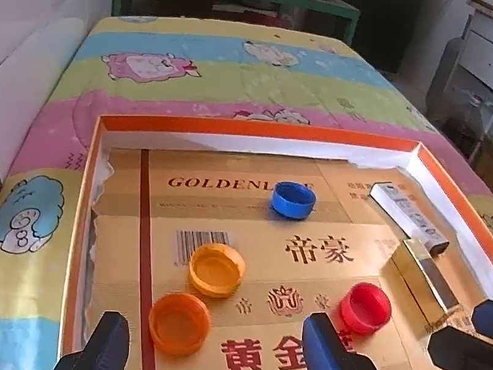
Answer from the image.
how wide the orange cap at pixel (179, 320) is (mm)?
30 mm
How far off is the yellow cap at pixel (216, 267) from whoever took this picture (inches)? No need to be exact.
8 in
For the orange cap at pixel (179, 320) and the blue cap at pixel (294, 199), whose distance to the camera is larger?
the blue cap
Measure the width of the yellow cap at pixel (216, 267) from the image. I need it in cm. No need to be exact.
3 cm
